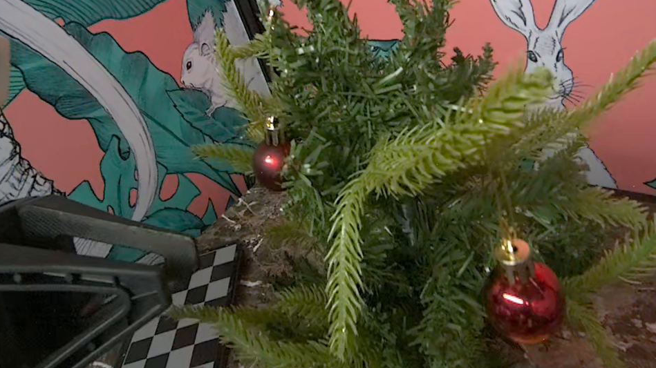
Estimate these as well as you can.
[request] To pick up the dark-red ornament at pixel (525,295), how wide is it across?
[reply] 0.025 meters
[request] depth from camera for the dark-red ornament at pixel (525,295)
[reply] 0.156 meters
